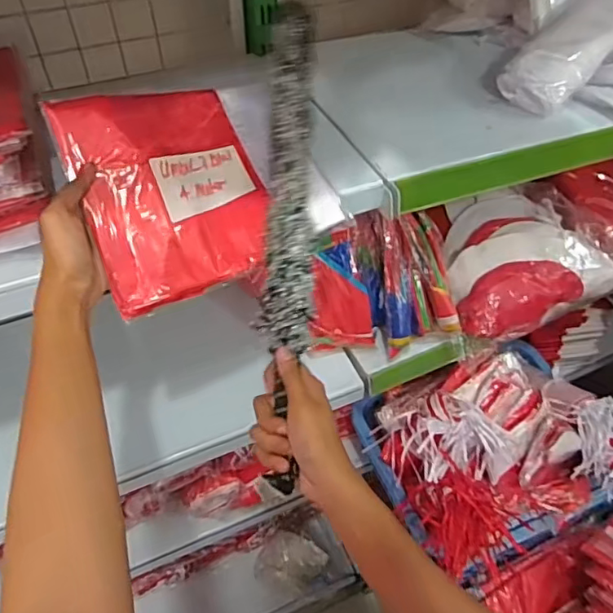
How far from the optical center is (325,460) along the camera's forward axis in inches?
17.52

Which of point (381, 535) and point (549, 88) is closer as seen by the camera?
point (381, 535)

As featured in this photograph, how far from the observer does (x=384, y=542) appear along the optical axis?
431 mm

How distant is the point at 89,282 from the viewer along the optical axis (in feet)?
1.488

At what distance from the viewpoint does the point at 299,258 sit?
1.642 ft

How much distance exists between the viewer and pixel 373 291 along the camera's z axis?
2.733 feet

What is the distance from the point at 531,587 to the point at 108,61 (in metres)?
0.977

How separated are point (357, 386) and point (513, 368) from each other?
0.317 m

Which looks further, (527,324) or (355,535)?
(527,324)

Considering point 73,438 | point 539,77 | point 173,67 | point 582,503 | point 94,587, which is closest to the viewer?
point 94,587

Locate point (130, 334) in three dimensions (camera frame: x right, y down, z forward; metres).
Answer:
(-0.276, 0.044, 0.877)

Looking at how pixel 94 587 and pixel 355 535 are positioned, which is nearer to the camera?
pixel 94 587

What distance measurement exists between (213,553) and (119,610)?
99.6 centimetres

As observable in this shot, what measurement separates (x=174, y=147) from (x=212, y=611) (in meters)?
1.117

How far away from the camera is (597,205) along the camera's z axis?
89.8 centimetres

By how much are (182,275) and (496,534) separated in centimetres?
56.7

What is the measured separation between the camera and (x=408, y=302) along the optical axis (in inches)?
32.22

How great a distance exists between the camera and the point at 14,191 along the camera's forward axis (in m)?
0.486

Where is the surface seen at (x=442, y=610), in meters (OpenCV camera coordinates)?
(0.103, 0.231, 0.425)

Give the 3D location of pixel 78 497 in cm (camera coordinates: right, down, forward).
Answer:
(-14.1, 11.9, 34.8)

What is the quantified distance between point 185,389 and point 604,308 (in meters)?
0.820

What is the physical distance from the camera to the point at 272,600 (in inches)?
50.28

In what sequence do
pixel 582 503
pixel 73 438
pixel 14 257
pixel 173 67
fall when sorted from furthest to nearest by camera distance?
pixel 582 503, pixel 173 67, pixel 14 257, pixel 73 438
